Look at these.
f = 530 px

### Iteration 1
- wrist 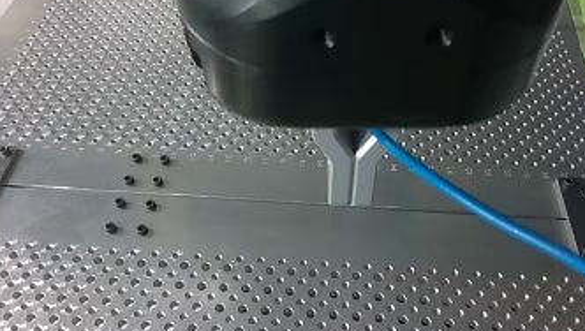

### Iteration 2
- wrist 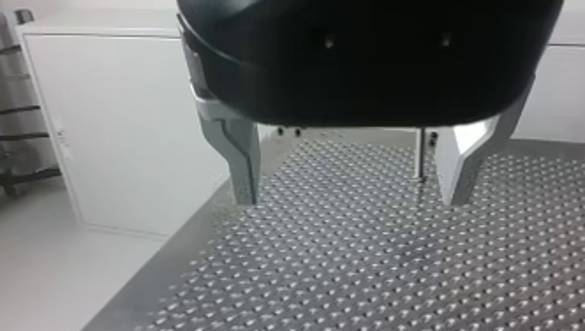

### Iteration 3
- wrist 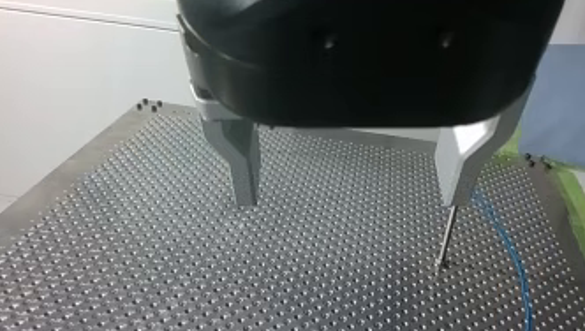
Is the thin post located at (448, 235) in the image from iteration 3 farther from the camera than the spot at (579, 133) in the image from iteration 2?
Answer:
no
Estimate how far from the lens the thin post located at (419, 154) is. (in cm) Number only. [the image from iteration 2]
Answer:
68

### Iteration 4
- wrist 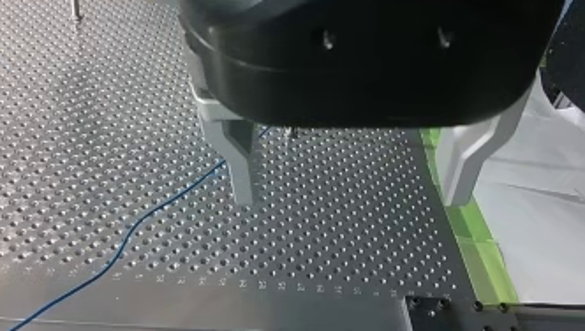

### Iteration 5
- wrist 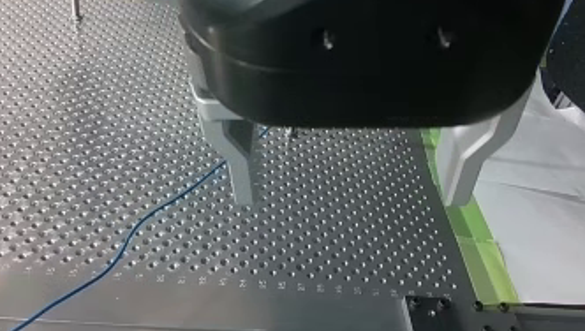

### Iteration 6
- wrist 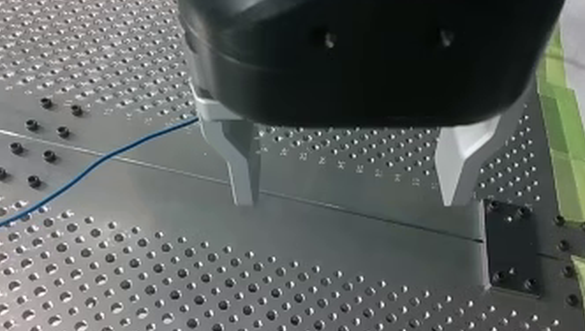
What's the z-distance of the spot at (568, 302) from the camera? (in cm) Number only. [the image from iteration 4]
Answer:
59
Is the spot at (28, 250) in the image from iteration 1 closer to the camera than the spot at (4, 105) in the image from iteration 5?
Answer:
yes
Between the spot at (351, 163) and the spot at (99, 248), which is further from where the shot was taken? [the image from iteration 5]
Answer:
spot at (351, 163)
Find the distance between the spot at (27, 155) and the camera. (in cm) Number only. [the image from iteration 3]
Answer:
186
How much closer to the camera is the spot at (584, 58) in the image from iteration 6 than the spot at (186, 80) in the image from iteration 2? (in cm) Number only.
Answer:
79
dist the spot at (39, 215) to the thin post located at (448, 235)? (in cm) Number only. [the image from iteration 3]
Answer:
54
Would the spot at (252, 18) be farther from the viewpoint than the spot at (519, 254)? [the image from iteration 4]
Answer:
no
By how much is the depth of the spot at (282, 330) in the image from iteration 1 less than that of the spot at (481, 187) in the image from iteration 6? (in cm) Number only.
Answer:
10
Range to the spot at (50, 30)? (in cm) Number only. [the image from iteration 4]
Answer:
84
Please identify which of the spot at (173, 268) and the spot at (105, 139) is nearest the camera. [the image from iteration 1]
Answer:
spot at (173, 268)
